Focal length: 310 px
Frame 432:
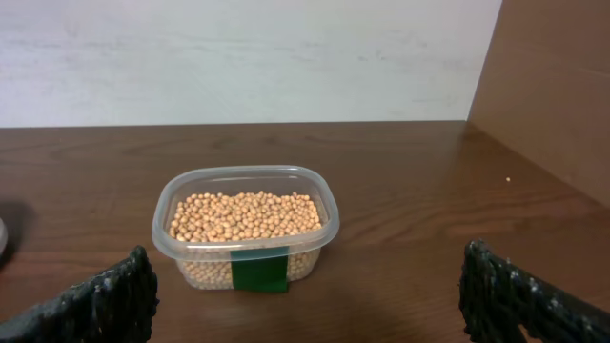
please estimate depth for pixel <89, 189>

40.4 centimetres

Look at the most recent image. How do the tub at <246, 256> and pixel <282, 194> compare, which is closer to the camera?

the tub at <246, 256>

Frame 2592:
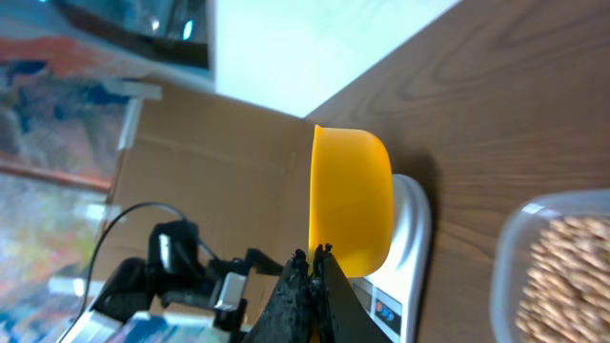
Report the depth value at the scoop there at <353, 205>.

11.6 centimetres

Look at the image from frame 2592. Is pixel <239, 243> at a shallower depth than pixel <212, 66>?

no

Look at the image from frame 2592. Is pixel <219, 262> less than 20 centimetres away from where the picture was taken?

no

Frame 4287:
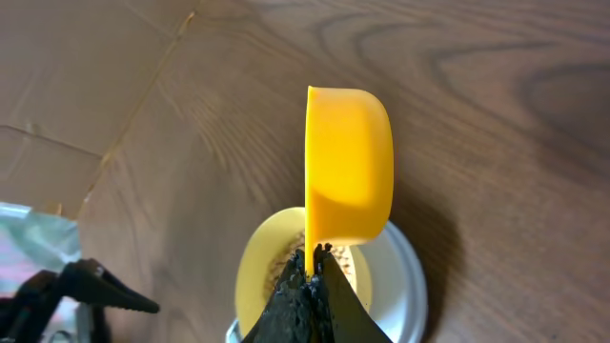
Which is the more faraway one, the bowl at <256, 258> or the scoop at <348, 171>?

the bowl

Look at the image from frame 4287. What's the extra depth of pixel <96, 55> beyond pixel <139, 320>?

24.6 centimetres

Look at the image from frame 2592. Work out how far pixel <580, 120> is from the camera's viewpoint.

25.2 centimetres

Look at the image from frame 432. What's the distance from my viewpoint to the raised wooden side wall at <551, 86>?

50.5 centimetres

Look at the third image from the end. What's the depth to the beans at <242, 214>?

28.1 centimetres

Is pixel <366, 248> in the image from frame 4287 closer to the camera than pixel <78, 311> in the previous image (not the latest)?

yes

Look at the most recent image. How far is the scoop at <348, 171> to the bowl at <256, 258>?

20.5 centimetres

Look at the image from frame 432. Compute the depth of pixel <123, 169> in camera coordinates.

44.8 centimetres

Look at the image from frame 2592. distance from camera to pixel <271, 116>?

122.1 centimetres

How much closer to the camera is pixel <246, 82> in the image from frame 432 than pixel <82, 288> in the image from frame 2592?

45.3 centimetres

